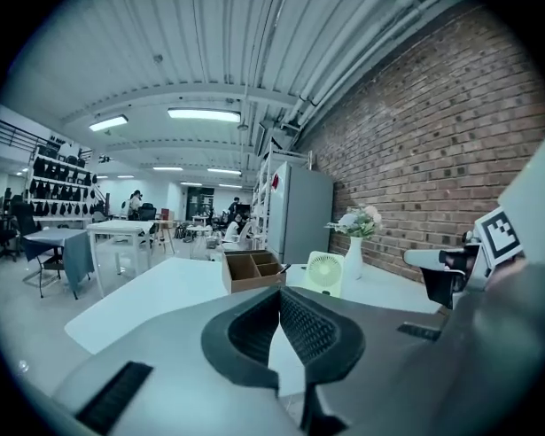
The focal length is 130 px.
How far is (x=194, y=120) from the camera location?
224.2 centimetres

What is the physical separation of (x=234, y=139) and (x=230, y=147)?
11.28 inches

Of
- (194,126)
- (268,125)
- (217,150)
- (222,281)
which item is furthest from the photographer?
(217,150)

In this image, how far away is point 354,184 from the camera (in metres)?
1.08

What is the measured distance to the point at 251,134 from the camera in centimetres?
279.5

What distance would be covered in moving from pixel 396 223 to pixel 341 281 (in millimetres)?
671

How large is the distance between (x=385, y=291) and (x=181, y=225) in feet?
15.19

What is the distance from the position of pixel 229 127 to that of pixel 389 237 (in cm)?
329.0

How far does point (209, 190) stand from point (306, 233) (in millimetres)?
3776

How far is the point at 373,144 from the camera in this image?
2.809 ft

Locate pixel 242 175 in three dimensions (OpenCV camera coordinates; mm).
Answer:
(-956, -1362, 4105)

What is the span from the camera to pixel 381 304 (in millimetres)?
330

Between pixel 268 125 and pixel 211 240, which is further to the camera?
pixel 211 240

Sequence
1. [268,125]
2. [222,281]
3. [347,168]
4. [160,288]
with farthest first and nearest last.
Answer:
[268,125], [347,168], [222,281], [160,288]

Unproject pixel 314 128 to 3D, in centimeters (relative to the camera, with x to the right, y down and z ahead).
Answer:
(64.1, -140.0, 182.8)

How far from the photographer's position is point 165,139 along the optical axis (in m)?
2.82

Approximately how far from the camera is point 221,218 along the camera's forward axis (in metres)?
3.98

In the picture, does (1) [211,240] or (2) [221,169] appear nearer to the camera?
(1) [211,240]

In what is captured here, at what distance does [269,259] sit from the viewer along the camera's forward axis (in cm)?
53.1

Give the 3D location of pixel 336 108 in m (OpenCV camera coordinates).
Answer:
(0.771, -1.355, 1.288)

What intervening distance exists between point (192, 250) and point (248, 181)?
258.6 centimetres

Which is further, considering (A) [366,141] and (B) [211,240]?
(B) [211,240]

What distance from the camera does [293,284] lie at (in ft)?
1.66
